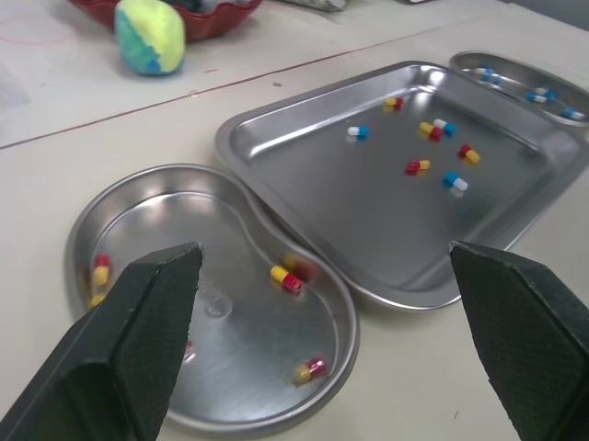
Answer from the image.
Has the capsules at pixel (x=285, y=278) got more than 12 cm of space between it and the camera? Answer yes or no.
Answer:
yes
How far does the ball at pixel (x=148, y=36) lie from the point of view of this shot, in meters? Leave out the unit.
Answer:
0.320
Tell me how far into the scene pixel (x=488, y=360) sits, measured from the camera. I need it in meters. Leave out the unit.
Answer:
0.083
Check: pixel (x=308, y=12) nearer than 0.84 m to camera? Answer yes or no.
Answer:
yes
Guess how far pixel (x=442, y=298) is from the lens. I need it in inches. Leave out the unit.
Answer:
7.6
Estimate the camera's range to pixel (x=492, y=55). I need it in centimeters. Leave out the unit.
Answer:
46.1
